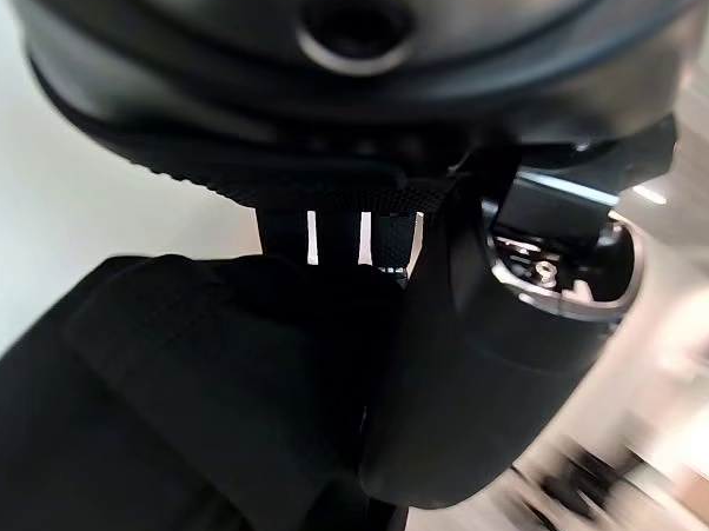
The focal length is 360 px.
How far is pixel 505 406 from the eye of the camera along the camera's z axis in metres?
0.08

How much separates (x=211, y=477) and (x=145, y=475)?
0.02m

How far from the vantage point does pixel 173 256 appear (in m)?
0.12

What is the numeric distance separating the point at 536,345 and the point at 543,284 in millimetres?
12

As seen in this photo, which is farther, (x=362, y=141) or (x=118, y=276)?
(x=118, y=276)

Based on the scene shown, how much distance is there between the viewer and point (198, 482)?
93 mm

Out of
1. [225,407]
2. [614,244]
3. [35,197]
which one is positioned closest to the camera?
[614,244]

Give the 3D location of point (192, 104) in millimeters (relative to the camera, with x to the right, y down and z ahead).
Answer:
(-28, -28, 65)

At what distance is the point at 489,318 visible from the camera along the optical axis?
0.225 feet

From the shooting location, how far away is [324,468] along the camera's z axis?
0.329ft

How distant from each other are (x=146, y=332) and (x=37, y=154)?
0.20 meters

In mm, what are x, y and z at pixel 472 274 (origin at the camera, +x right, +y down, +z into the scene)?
(23, 2, 69)

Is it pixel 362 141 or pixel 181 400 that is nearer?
pixel 362 141

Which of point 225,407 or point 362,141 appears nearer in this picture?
point 362,141

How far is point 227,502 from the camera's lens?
9.3 centimetres

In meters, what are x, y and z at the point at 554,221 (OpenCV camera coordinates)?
(0.040, -0.009, 0.070)

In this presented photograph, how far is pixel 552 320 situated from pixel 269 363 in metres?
0.08

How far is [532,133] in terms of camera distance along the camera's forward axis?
2.37 inches

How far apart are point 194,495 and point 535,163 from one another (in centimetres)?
11.2

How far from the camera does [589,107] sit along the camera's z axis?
0.174 ft

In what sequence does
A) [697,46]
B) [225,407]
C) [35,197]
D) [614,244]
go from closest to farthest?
[697,46], [614,244], [225,407], [35,197]

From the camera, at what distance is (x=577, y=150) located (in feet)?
0.20

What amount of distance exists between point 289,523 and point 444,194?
0.10 metres
